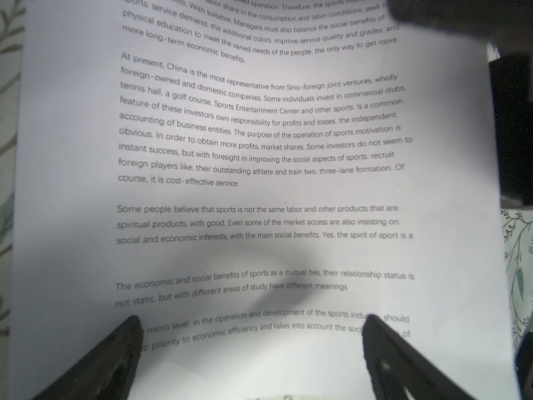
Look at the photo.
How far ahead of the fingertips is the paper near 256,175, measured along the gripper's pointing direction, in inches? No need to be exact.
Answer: 2 inches
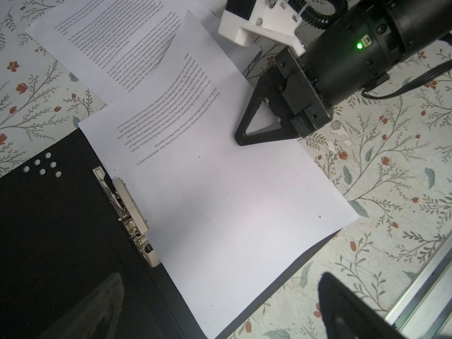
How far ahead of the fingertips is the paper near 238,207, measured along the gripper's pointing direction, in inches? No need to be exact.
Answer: 6 inches
